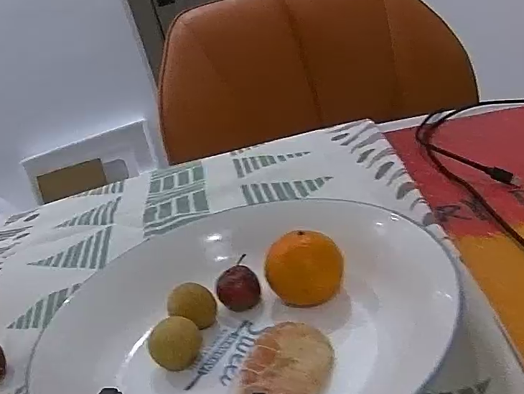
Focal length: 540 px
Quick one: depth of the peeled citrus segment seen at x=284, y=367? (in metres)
0.222
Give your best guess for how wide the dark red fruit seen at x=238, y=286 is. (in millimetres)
26
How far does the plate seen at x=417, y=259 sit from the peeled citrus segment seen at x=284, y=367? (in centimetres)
8.3
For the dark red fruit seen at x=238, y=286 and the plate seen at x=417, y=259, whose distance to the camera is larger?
dark red fruit
